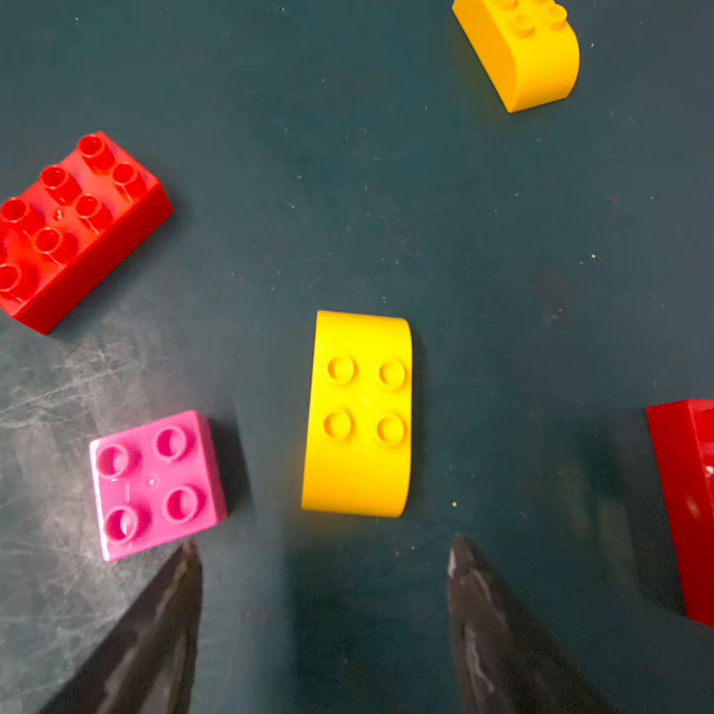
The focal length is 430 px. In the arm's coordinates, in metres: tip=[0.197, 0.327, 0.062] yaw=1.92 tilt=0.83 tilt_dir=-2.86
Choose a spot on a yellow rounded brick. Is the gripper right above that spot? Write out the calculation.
Yellow rounded brick: at (358, 411)
Going straight down, the gripper lands at: (304, 546)
Gap right in the picture ≈ 0.015 m
Gap up in the picture ≈ 0.037 m
Picture right, in the arm's axes = (cos(yaw), sin(yaw)) = (cos(1.92), sin(1.92)) = (-0.342, 0.940)
Picture up, in the arm's axes = (-sin(yaw), cos(yaw)) = (-0.940, -0.342)
Move = gap right · picture right + gap up · picture up = 0.015 · (-0.342, 0.940) + 0.037 · (-0.940, -0.342) = (-0.040, 0.001) m
New position = tip + move = (0.197, 0.327) + (-0.040, 0.001) = (0.157, 0.328) m
Length of the move = √((-0.040)² + 0.001²) = 0.040 m
Lined up (within 0.02 m)? 0.040 ≥ 0.02, so no
